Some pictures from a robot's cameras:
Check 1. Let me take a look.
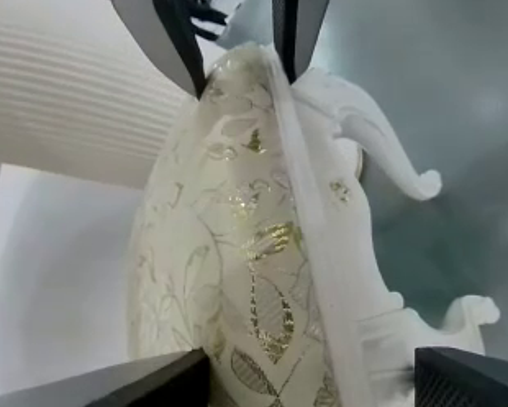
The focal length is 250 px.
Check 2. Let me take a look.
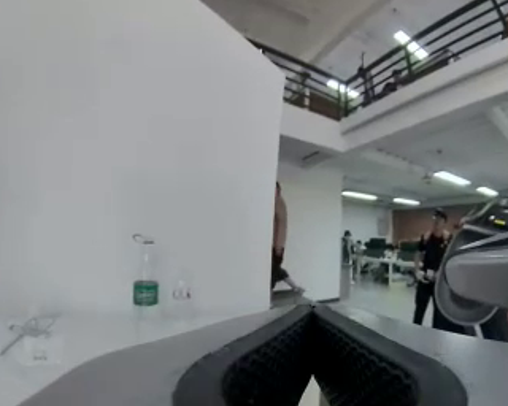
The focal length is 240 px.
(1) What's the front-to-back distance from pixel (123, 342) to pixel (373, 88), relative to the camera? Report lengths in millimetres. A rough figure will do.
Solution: Around 2270 mm.
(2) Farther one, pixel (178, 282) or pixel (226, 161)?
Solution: Pixel (226, 161).
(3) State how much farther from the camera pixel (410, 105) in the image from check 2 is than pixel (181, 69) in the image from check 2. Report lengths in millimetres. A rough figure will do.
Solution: Around 1098 mm.
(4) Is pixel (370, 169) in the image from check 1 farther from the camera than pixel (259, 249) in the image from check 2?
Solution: No.
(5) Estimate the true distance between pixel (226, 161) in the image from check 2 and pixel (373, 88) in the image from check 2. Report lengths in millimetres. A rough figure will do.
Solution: Around 3053 mm.
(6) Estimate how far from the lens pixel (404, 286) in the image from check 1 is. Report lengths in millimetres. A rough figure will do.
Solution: Around 357 mm.
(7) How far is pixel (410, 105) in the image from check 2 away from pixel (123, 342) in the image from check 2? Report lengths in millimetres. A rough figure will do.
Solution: Around 2937 mm.
